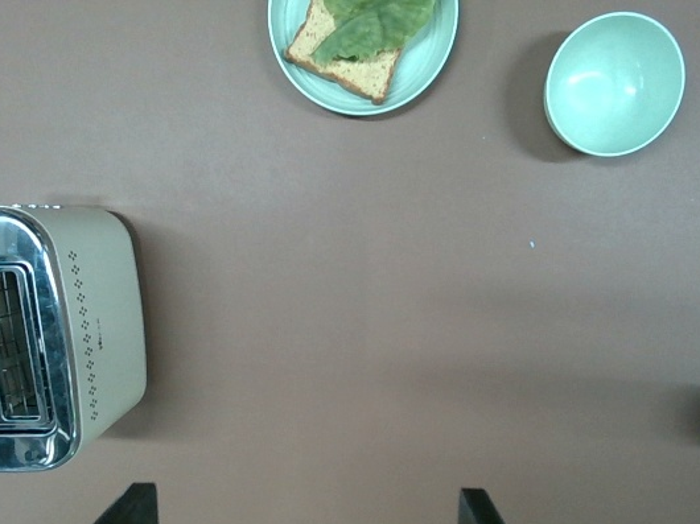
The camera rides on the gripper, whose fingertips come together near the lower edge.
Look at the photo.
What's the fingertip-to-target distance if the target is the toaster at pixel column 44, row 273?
Approximately 15.6 inches
